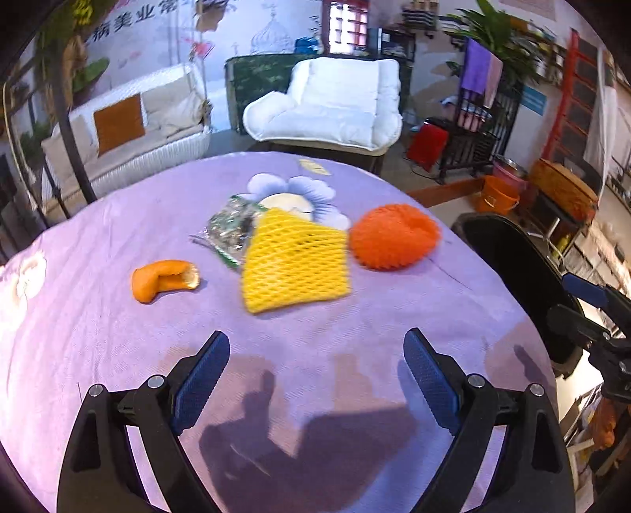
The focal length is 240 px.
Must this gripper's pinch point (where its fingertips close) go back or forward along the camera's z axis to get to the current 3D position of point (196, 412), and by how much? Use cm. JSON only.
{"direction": "back", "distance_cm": 6.2}

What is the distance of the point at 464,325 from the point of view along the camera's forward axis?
16.8 cm

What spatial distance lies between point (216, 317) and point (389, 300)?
0.142 meters

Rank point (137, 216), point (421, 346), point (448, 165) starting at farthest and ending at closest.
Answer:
point (448, 165)
point (137, 216)
point (421, 346)

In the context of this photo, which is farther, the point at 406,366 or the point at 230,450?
the point at 406,366

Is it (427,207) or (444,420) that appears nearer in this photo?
(444,420)

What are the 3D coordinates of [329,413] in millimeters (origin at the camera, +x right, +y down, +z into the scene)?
(8, 94, 133)

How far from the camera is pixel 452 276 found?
204mm

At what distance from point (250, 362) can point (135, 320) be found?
118 mm

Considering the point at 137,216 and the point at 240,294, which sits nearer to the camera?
the point at 240,294

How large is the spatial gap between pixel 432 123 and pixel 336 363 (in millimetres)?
1811

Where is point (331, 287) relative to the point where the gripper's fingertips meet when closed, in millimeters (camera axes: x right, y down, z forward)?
(12, -17, 68)

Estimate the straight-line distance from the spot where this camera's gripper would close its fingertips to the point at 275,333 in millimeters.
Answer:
58

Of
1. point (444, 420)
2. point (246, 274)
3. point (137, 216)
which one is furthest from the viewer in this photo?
point (137, 216)

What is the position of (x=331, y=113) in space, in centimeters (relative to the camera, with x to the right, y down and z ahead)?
(8.0, -83.6, 114.7)

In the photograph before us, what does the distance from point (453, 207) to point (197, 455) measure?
5.785ft

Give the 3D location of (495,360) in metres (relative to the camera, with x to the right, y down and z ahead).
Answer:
(0.143, 0.075, 0.143)

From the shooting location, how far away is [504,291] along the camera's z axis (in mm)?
192

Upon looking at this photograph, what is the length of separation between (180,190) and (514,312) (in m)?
0.408

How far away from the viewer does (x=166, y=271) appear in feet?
0.591

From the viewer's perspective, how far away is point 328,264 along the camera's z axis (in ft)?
0.682

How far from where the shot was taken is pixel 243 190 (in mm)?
273

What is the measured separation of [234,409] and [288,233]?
148 millimetres

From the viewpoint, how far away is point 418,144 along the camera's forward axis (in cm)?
147.0

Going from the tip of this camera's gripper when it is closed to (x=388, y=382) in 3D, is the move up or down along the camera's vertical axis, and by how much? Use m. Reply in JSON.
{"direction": "down", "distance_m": 0.044}

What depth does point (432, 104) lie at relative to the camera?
6.486 feet

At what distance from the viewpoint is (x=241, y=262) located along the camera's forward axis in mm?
212
